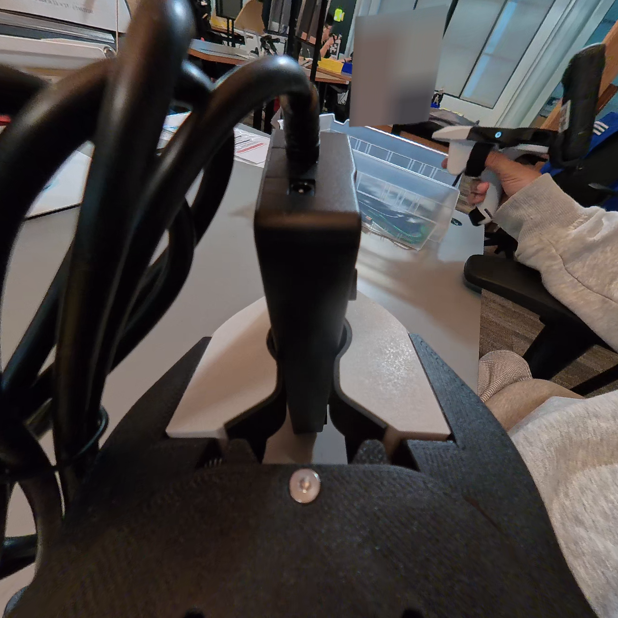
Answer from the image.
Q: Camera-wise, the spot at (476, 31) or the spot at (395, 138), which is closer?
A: spot at (395, 138)
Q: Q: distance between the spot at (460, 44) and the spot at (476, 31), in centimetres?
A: 27
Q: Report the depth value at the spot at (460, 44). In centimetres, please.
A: 488
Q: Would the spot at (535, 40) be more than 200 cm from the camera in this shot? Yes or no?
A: yes
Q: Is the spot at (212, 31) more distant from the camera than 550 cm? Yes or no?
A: no
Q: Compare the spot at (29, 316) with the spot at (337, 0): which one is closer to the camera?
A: spot at (29, 316)
